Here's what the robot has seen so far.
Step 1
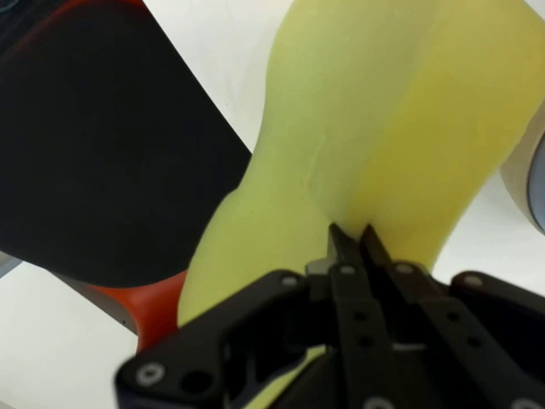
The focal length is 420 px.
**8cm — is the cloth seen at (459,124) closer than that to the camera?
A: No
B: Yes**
A: No

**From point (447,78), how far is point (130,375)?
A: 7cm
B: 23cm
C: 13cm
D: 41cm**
C: 13cm

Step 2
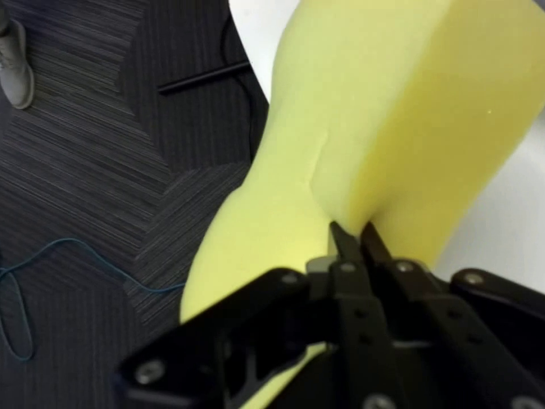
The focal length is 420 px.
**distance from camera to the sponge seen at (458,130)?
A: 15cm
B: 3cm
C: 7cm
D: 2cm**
A: 15cm

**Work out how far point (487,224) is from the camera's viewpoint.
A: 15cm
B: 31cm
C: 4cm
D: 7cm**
B: 31cm

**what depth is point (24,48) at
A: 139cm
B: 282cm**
A: 139cm

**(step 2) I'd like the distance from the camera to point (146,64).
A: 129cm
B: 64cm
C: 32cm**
A: 129cm

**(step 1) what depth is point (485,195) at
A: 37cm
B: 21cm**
A: 37cm

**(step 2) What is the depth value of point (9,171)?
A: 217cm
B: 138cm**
B: 138cm

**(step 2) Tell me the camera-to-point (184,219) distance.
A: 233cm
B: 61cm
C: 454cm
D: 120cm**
D: 120cm

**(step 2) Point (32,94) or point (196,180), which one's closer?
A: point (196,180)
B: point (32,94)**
A: point (196,180)

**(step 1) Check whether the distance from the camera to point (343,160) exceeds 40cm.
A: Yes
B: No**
B: No

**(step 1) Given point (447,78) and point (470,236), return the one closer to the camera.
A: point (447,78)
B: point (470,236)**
A: point (447,78)

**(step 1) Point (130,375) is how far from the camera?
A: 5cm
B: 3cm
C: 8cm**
C: 8cm

